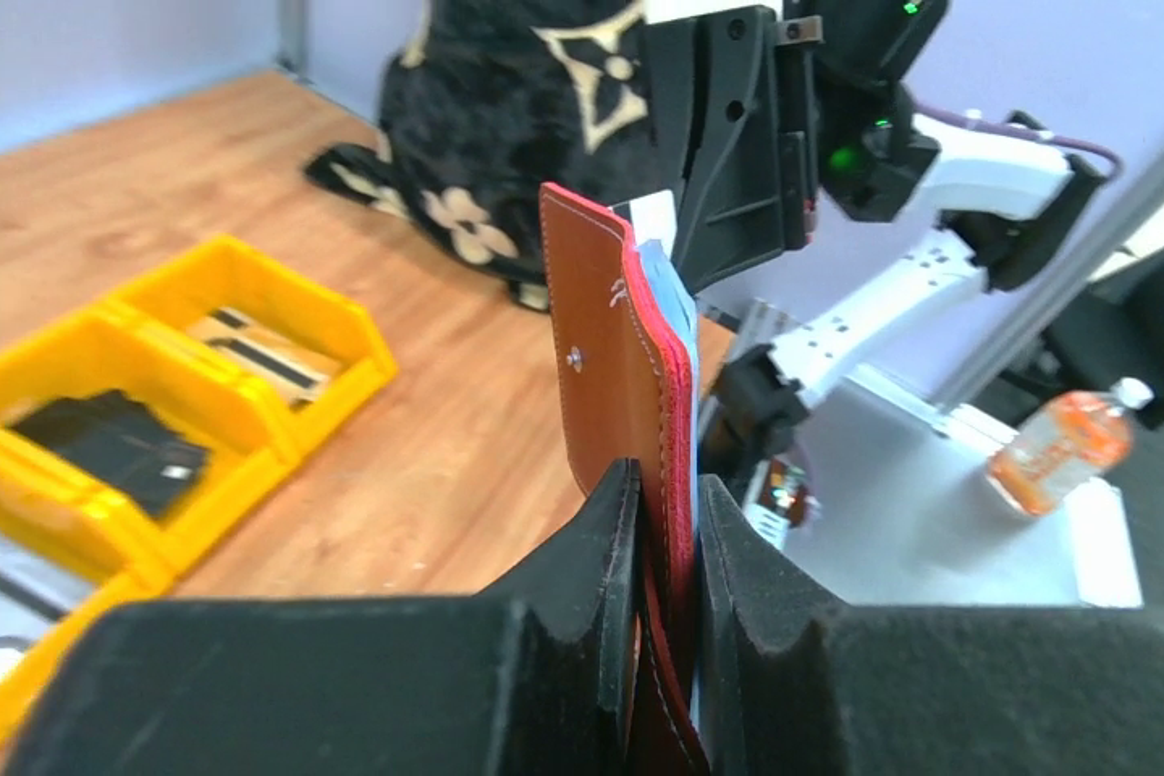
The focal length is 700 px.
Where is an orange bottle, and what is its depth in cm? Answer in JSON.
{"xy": [1075, 437], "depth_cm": 79.5}
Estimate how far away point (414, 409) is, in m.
0.644
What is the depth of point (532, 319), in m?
0.782
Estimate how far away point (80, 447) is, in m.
0.488
